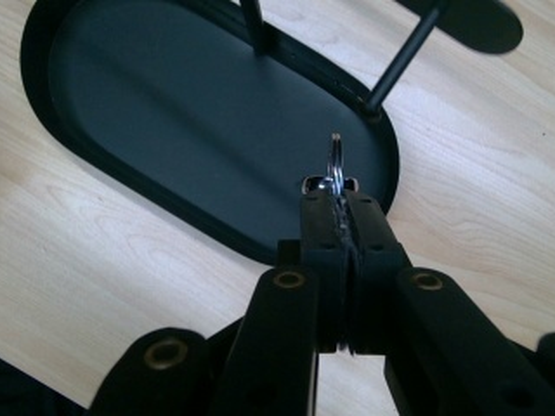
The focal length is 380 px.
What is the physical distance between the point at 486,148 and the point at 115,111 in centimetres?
29.9

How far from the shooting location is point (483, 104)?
0.958ft

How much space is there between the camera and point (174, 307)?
1.018 ft

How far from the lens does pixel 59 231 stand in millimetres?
315

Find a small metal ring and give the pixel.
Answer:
(333, 160)

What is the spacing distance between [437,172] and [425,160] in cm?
1.4

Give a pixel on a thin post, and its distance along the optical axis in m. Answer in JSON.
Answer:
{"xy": [401, 58], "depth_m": 0.115}

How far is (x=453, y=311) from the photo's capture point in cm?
6.2

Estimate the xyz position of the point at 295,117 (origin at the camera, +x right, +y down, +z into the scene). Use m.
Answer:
(0.015, -0.072, 0.298)

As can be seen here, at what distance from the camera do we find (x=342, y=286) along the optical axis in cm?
8.1

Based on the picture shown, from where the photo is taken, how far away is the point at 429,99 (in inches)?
11.59

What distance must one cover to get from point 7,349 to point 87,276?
88 millimetres

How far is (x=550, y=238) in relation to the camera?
0.291 meters

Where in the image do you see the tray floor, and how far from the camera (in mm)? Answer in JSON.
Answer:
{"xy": [200, 113], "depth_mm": 304}

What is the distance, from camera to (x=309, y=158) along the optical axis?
29.9cm

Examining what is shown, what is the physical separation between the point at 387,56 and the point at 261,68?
10.1 centimetres

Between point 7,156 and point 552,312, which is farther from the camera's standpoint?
point 7,156

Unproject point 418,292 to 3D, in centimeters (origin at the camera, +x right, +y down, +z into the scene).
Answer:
(2.6, 1.6, 6.8)

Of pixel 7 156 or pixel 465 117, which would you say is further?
pixel 7 156

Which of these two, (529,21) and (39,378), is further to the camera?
(39,378)
